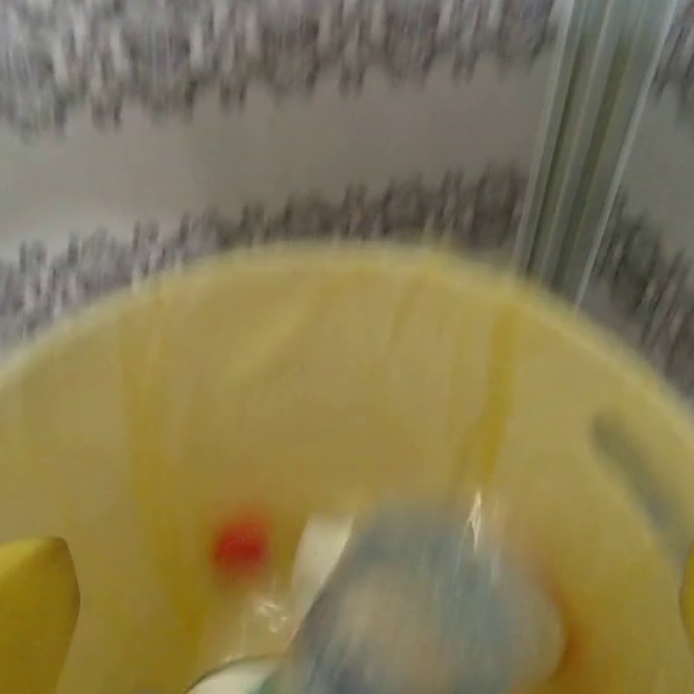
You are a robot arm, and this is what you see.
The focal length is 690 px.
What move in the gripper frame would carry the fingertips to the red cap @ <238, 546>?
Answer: left by 7.7 centimetres / down by 21.4 centimetres / forward by 22.2 centimetres
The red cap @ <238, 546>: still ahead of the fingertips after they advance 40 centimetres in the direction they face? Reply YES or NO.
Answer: NO
